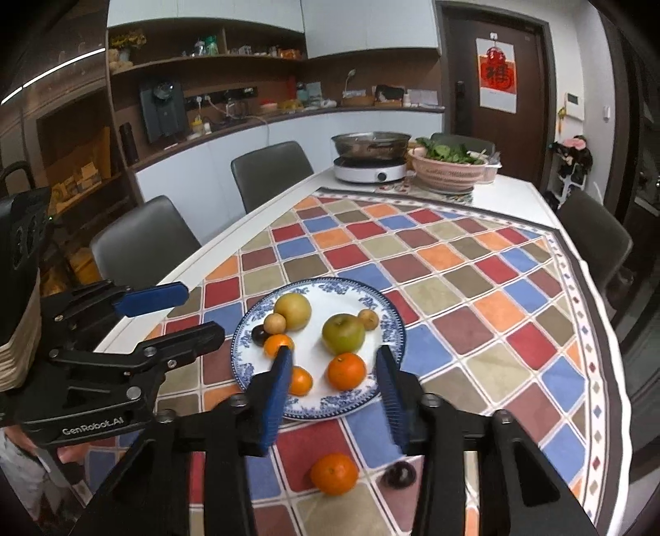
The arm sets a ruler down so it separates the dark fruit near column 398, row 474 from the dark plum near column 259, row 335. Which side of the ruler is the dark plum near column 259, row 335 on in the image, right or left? left
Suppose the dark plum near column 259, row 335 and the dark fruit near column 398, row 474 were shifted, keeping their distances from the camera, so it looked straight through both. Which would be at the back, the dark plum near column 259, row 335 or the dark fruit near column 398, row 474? the dark plum
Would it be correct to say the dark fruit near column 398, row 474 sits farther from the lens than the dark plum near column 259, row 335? no
